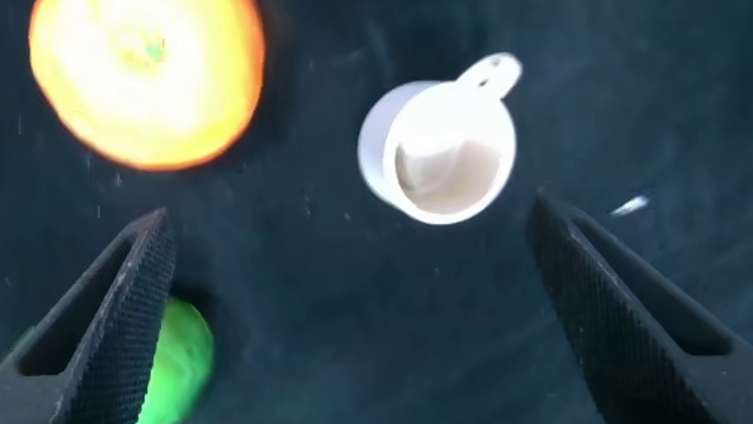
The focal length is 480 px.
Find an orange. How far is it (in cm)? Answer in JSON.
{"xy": [146, 36], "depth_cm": 13.5}
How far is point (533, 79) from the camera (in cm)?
22.6
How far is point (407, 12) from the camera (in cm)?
20.2
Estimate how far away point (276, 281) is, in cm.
22.1
